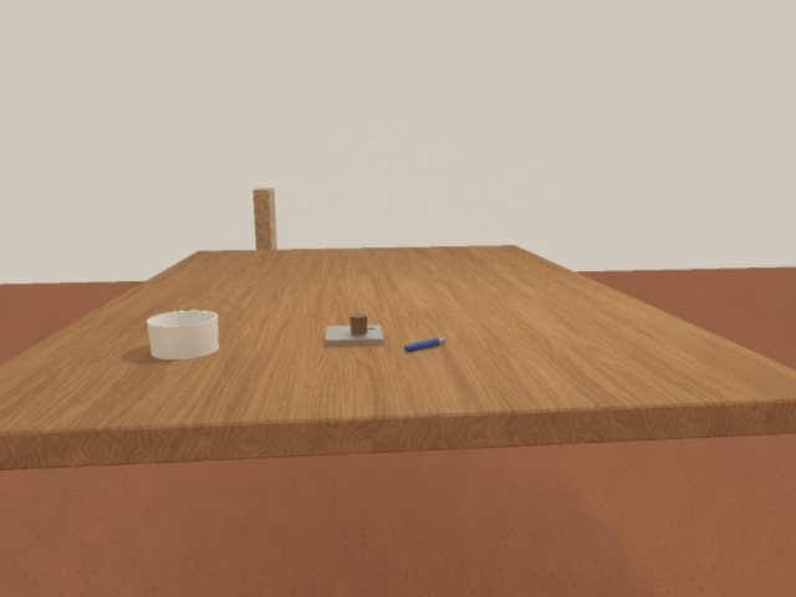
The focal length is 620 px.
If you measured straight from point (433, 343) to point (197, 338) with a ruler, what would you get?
Around 0.235 meters
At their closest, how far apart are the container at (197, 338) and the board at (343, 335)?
Around 0.110 meters
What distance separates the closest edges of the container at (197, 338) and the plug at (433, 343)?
Around 0.192 meters
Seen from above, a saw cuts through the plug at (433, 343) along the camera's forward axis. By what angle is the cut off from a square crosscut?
Around 36°
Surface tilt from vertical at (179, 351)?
Around 2°
